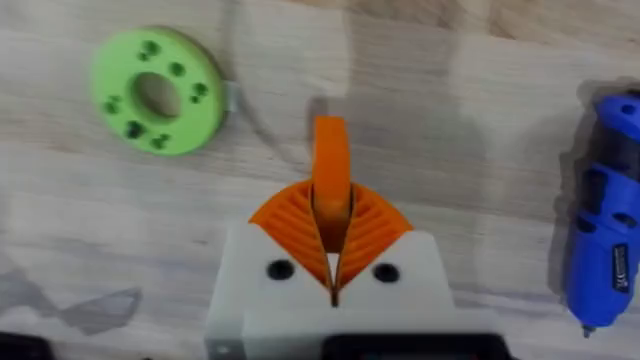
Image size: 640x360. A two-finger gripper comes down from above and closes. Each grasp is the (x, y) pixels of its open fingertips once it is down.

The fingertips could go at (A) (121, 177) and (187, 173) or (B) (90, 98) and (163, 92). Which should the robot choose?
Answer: B

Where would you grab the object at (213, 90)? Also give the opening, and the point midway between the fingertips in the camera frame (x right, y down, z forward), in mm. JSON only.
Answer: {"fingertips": [[153, 94], [257, 96]], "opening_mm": 78, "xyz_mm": [-87, -58, 268]}

